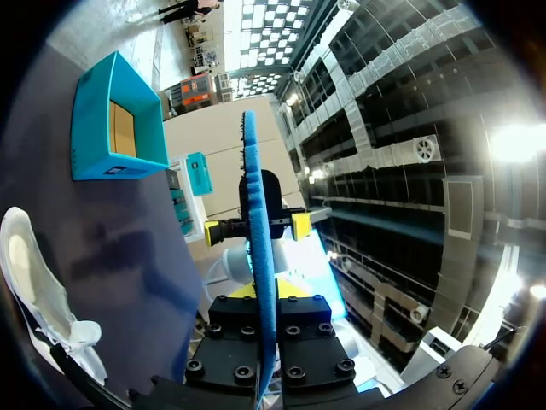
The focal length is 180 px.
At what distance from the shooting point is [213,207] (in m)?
2.162

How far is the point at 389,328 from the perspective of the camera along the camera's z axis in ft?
13.583

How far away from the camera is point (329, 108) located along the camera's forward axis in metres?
5.081

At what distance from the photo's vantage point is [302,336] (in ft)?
0.201

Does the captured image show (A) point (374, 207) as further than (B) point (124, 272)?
Yes

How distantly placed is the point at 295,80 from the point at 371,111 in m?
4.052

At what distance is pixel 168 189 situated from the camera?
84.5 centimetres

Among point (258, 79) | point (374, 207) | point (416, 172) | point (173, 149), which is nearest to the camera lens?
point (173, 149)

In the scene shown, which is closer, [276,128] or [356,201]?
[276,128]

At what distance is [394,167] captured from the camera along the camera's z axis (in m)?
3.918

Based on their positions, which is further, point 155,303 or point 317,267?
point 317,267

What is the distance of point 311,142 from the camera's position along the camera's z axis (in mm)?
7105

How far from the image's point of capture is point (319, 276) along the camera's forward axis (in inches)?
68.63

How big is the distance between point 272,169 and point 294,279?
53.47 inches

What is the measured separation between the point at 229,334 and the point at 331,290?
6.257 ft

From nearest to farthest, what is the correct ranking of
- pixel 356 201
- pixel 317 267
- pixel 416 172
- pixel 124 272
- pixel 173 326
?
pixel 124 272 < pixel 173 326 < pixel 317 267 < pixel 416 172 < pixel 356 201

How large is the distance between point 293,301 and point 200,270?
2244mm

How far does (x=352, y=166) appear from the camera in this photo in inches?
201.59

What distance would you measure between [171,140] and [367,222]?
5.218 meters

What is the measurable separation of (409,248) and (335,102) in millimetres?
4849

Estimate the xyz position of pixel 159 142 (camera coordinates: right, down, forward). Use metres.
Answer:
(-0.419, -0.251, 0.548)

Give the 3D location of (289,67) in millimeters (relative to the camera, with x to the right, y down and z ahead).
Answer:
(845, -6506, 6350)

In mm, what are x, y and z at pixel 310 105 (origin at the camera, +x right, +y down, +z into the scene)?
(1563, -4165, 6278)
